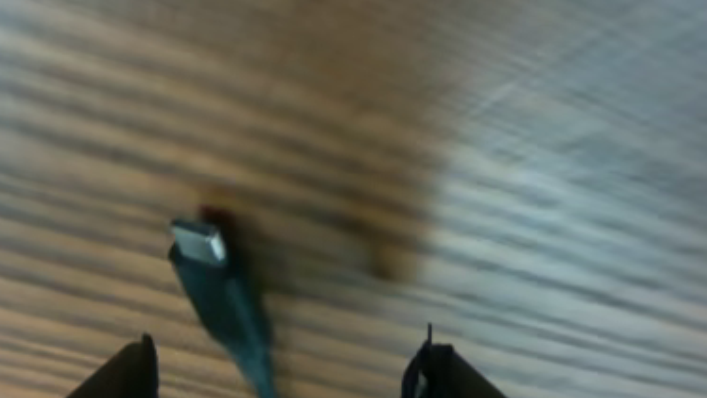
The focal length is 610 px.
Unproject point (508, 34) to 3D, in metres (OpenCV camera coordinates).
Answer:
(0.017, -0.019, 0.070)

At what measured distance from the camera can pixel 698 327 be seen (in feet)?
0.369

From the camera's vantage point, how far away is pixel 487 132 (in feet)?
0.263

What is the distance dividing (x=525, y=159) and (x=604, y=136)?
0.40 inches

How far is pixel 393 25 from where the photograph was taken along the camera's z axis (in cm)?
6.9

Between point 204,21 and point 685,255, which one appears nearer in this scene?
point 204,21

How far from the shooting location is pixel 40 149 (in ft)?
0.260

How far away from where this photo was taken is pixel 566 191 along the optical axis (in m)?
0.088

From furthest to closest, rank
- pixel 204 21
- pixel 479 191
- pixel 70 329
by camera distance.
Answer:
pixel 70 329 → pixel 479 191 → pixel 204 21

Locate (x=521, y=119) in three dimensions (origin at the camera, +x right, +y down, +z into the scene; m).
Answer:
(0.021, -0.010, 0.079)

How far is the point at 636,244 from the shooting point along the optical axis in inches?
3.80

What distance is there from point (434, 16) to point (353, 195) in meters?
0.029

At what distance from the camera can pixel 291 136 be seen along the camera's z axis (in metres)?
0.079

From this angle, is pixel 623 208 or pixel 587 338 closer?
pixel 623 208

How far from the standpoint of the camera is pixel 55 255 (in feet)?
0.310

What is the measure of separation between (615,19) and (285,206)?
0.048 m

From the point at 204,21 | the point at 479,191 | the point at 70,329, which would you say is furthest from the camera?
the point at 70,329

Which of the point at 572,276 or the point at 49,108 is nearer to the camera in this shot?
the point at 49,108

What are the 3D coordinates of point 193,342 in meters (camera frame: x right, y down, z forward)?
(-0.029, 0.026, 0.112)

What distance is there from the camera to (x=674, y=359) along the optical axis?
4.69 inches

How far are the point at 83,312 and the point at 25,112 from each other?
1.72 inches

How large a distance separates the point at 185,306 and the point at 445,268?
4.4cm
